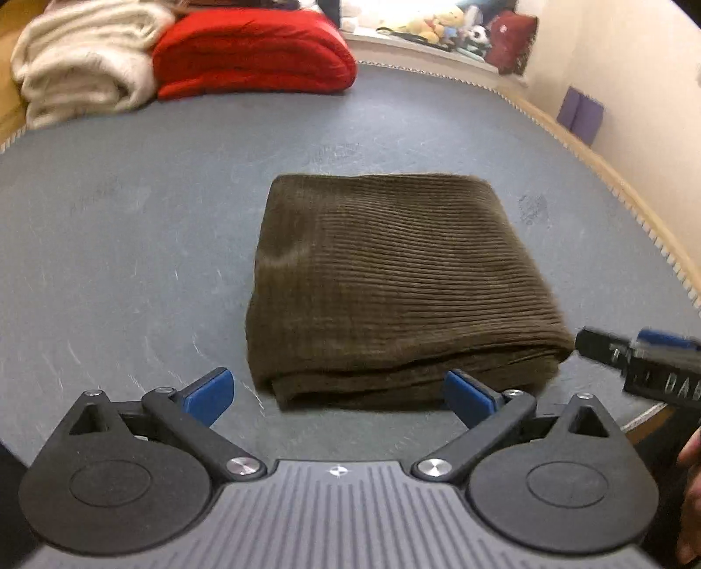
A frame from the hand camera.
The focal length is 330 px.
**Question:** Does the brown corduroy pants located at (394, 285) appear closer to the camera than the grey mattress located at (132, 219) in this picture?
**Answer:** Yes

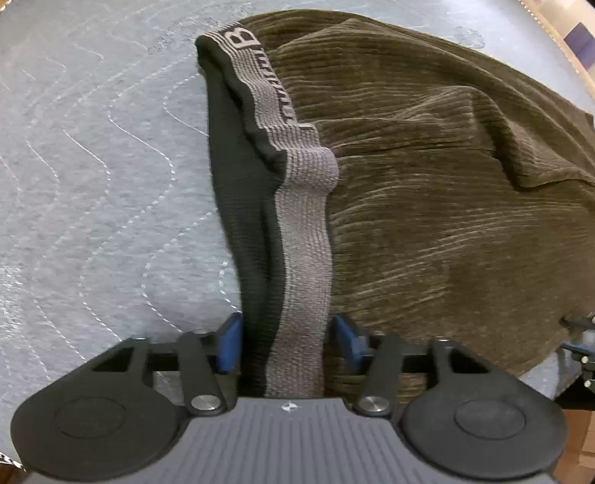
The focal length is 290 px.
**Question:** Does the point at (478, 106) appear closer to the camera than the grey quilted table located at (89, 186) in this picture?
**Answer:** No

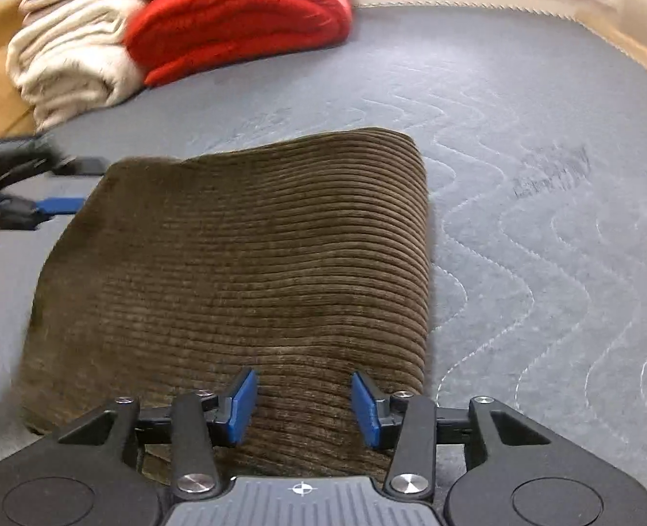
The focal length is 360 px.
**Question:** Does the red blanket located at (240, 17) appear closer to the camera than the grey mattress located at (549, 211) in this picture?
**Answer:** No

